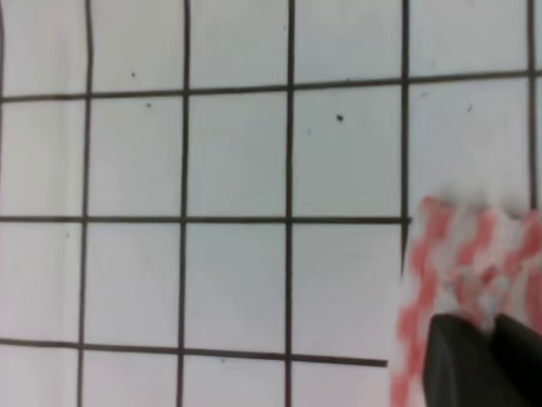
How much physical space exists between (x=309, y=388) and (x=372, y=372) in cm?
2.2

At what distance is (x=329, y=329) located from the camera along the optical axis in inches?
7.00

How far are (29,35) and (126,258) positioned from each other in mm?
102

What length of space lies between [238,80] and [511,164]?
0.097 metres

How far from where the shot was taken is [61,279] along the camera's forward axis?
20.5 cm

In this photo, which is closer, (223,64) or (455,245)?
(455,245)

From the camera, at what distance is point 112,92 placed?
0.202 meters

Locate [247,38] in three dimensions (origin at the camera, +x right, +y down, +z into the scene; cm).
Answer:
(-0.5, -6.5, 18.8)

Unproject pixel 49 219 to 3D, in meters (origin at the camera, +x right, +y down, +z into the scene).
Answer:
(-0.086, 0.000, 0.209)

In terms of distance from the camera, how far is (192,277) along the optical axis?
19.0 centimetres

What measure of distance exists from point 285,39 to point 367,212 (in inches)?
2.70

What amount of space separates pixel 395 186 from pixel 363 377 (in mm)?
66

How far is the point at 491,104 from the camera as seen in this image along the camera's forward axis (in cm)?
16.7

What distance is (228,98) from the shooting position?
190 millimetres

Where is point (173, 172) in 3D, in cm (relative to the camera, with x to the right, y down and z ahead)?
(-3.3, -1.7, 19.4)

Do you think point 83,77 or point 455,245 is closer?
point 455,245

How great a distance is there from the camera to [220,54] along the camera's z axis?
0.190m

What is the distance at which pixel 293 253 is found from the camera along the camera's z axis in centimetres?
18.1

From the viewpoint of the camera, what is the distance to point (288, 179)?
0.601 feet

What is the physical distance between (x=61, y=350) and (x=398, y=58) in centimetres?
16.8

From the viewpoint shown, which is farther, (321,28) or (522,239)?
(321,28)
